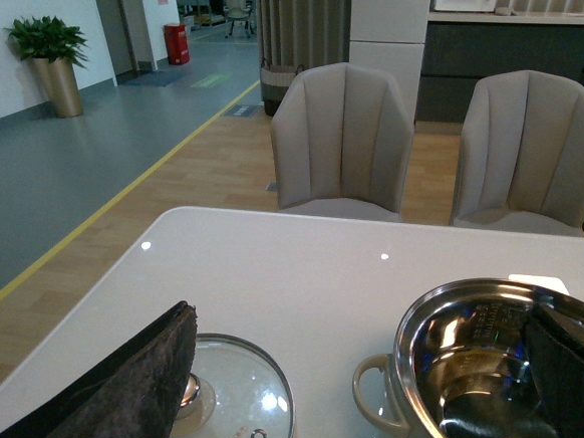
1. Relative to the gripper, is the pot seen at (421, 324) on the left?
no
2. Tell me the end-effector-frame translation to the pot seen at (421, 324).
right 3.6 inches, down 8.2 inches, forward 8.6 inches
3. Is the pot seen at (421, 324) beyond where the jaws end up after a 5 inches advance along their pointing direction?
yes
